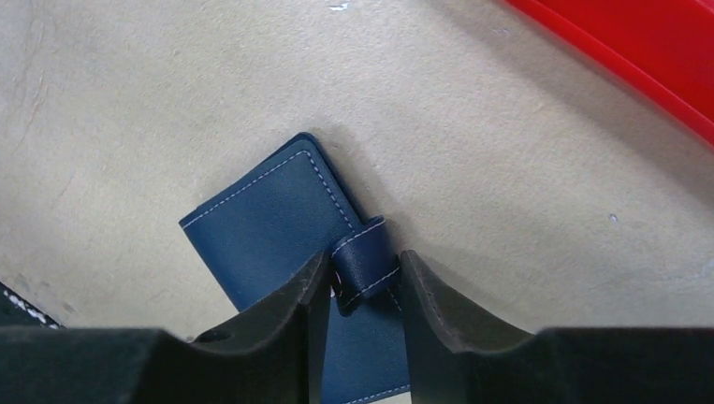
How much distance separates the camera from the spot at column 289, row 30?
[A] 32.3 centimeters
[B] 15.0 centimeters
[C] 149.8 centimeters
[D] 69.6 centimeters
[B]
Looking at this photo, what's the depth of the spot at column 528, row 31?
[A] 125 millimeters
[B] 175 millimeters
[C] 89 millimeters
[A]
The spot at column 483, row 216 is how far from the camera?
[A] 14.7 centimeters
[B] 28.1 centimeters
[A]
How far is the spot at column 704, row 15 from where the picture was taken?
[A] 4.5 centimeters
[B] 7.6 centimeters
[B]
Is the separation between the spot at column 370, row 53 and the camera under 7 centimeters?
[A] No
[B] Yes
[A]
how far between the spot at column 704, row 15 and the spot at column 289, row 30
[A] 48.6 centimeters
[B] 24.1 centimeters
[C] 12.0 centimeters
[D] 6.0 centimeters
[C]
